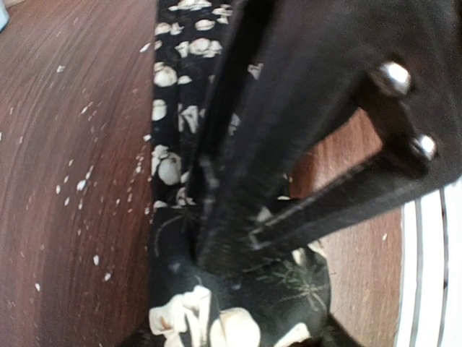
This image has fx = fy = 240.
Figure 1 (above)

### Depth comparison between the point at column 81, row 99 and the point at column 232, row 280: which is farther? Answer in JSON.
{"result": "point at column 81, row 99"}

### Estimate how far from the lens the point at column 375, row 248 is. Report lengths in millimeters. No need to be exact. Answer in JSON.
{"result_mm": 117}

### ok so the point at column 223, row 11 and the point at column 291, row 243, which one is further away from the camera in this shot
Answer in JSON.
{"result": "point at column 223, row 11"}

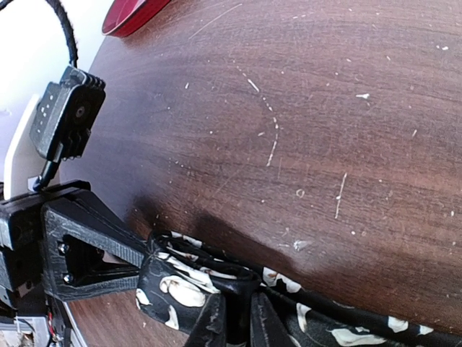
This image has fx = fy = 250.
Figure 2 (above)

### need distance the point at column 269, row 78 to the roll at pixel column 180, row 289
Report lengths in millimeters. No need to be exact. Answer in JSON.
{"result_mm": 114}

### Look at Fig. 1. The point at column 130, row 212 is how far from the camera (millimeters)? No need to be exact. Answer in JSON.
{"result_mm": 110}

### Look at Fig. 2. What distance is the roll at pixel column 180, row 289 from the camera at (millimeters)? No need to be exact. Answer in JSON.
{"result_mm": 98}

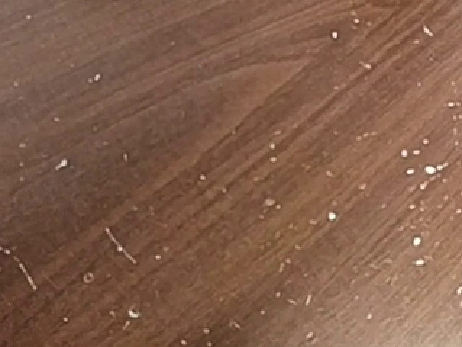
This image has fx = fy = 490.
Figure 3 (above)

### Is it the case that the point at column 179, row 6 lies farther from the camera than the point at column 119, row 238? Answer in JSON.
{"result": true}

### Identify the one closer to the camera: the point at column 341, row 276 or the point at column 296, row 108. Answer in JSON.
{"result": "point at column 341, row 276"}

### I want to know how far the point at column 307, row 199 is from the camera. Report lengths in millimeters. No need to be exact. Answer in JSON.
{"result_mm": 208}

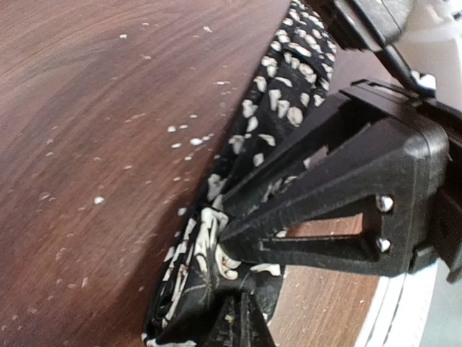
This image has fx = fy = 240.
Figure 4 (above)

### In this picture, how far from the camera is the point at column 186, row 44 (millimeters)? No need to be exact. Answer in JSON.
{"result_mm": 150}

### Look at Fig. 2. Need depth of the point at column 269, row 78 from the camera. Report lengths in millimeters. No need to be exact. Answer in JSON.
{"result_mm": 125}

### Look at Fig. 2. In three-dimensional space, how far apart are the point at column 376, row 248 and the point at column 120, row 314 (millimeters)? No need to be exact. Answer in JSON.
{"result_mm": 191}

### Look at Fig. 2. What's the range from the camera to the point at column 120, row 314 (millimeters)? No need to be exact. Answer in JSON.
{"result_mm": 163}

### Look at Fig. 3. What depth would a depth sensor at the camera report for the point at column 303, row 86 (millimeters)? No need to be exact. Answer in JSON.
{"result_mm": 237}

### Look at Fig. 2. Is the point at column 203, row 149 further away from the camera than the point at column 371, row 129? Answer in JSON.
{"result": true}

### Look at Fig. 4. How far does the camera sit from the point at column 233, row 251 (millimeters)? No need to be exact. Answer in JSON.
{"result_mm": 93}

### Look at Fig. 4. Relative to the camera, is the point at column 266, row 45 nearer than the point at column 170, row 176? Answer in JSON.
{"result": false}

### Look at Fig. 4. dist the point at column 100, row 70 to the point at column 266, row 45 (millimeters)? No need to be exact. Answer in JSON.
{"result_mm": 139}

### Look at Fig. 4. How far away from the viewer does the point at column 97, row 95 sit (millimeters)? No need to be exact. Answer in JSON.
{"result_mm": 113}

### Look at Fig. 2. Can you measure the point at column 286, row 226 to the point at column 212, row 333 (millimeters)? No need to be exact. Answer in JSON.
{"result_mm": 54}

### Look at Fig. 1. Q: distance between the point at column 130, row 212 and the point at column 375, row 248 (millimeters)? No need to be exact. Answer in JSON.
{"result_mm": 131}

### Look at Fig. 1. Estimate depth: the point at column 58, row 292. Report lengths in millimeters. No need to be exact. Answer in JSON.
{"result_mm": 91}

